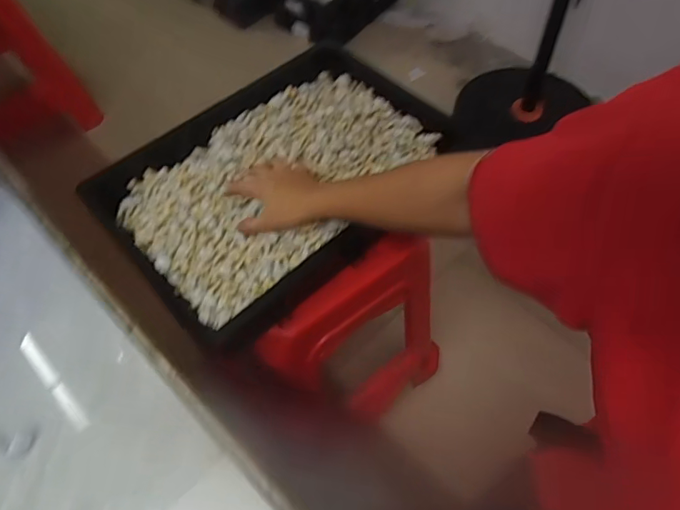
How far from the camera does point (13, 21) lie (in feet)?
4.985

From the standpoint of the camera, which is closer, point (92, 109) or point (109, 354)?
point (109, 354)

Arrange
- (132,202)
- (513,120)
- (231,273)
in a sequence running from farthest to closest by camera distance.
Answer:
(513,120) → (132,202) → (231,273)

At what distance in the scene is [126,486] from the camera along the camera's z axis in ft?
1.078

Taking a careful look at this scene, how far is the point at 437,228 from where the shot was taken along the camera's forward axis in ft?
1.578

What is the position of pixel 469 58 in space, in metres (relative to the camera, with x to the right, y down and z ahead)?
(0.464, -0.705, 1.801)

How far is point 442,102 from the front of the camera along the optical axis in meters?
1.738

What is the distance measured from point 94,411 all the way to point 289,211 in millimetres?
310

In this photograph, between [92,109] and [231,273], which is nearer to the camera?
[231,273]

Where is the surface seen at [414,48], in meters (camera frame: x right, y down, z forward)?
(0.272, -0.753, 1.831)

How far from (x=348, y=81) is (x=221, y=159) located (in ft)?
0.832

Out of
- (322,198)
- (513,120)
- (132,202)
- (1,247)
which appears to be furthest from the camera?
(513,120)

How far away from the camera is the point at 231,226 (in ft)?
2.175

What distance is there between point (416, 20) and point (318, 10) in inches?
17.09

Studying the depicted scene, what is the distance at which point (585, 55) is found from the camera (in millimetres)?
1584

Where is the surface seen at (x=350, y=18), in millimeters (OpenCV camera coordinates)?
(40, -912, 1935)

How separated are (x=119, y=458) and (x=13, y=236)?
22.7 cm

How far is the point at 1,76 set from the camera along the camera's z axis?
64.66 inches

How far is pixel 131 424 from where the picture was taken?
0.345 m

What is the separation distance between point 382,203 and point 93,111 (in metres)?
1.706

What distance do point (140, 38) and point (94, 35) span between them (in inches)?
7.27

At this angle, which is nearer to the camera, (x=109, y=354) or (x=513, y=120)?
(x=109, y=354)

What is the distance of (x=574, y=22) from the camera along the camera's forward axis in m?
1.467
